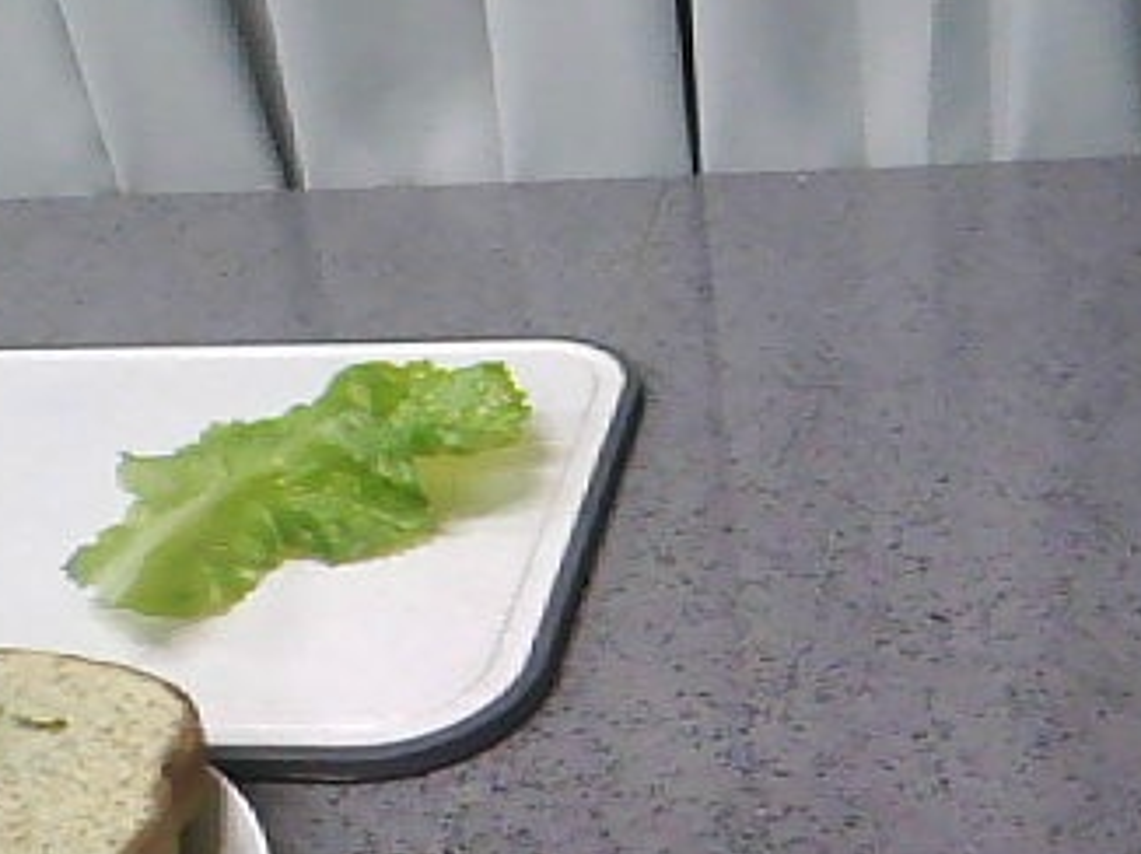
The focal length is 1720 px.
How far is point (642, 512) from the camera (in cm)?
54.0
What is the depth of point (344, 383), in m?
0.583
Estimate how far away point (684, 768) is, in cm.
43.0
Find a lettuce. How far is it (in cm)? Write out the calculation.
Position in the image: (313, 481)
Edges: (73, 576), (523, 399)
Size in the image = sqrt((523 - 73)^2 + (576 - 399)^2) = 484 px
Real size ≈ 14.6 cm
Distance from the camera = focal length * real size / size in the image = 1720 * 14.6 / 484 = 51.9 cm
